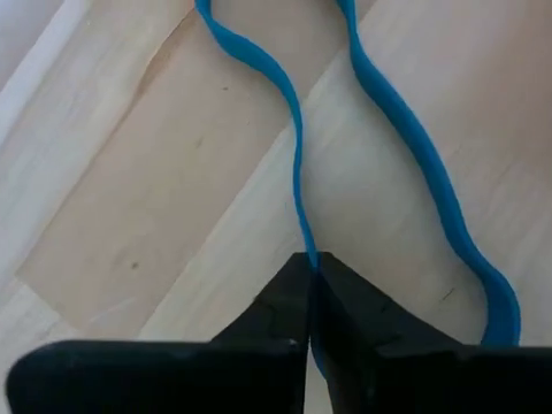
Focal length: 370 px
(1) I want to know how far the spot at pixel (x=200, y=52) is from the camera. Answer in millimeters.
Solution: 122 mm
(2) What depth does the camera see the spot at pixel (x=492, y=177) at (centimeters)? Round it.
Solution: 11 cm
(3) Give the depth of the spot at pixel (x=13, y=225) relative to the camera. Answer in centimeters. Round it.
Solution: 12 cm
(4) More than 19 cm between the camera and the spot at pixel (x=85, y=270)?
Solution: nope
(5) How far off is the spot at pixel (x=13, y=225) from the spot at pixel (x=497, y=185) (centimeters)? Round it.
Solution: 15 cm
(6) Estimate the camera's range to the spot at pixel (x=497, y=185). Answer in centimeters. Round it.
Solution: 11 cm
